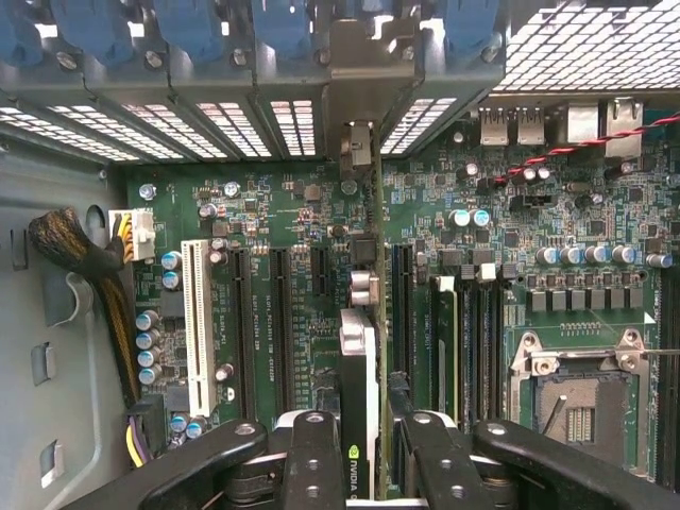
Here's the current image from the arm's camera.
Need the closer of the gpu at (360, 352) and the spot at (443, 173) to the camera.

gpu at (360, 352)

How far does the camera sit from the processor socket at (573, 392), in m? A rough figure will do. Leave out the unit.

0.22

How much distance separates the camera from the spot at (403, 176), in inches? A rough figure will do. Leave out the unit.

8

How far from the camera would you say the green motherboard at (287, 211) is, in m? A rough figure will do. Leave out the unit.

0.21

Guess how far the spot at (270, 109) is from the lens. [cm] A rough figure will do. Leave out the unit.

12

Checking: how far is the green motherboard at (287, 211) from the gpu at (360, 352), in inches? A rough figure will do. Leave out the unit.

4

